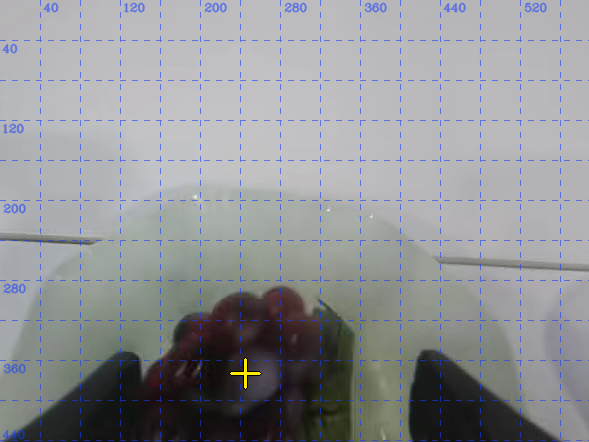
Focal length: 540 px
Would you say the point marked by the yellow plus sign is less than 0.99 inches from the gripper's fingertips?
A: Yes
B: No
B: No
